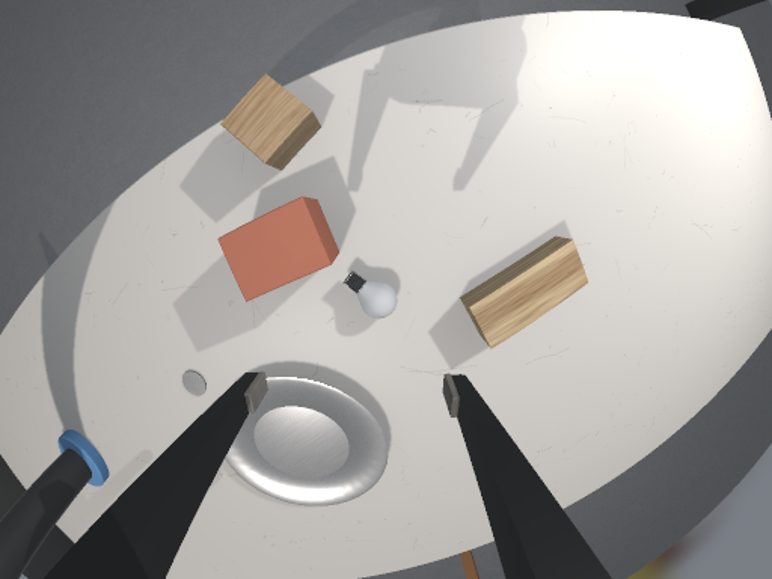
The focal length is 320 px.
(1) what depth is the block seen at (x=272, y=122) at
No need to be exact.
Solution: approx. 165 mm
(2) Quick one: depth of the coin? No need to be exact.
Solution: approx. 245 mm
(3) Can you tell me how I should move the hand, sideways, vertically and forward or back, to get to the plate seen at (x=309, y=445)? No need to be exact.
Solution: left: 56 mm; down: 144 mm; forward: 128 mm
